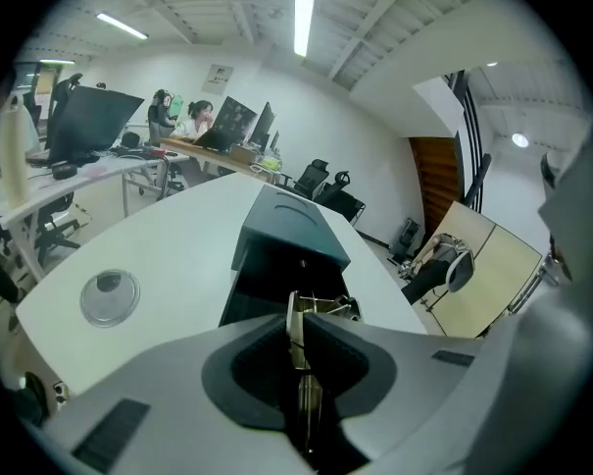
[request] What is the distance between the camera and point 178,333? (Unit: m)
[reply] Looks like 0.103 meters.
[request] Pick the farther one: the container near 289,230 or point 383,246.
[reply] Looks like point 383,246.
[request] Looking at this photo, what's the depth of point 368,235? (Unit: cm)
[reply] 458.0 centimeters or so.
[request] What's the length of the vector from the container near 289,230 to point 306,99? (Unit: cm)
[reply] I'd say 399.3 centimeters.
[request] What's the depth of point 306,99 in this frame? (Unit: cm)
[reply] Point 306,99 sits about 268.0 centimeters away.
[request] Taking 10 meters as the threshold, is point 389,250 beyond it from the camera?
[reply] No
